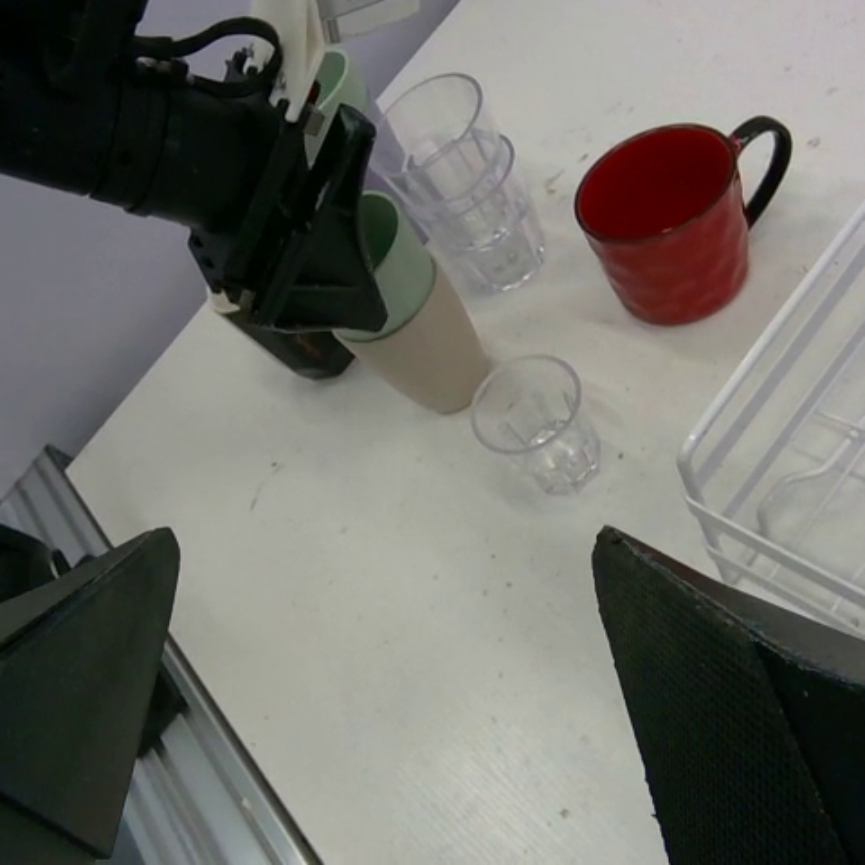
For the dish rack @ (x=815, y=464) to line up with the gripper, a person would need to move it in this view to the left.
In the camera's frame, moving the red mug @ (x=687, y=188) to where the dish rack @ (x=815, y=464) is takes 37 millimetres right, 166 millimetres down and 68 millimetres back.
